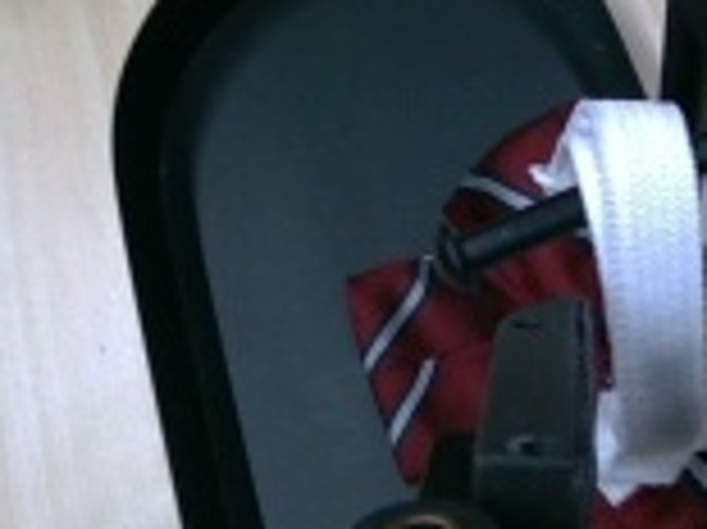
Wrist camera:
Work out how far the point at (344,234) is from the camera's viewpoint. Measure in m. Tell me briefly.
About 0.314 m.
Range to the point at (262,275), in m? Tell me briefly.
Around 0.317 m.
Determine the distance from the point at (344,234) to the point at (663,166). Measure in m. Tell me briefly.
Looks like 0.216 m.
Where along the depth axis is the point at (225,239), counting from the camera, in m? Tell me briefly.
Approximately 0.323 m.
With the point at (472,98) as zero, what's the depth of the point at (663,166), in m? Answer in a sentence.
My estimate is -0.219 m.
